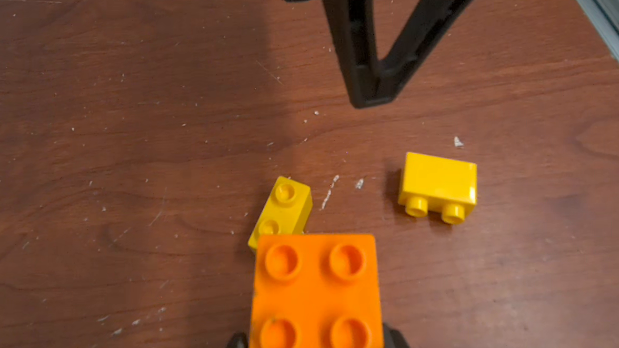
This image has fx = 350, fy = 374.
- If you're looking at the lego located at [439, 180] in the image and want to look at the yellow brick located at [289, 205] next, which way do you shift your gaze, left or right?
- Left.
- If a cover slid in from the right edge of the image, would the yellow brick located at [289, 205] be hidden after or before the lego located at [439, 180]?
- After.
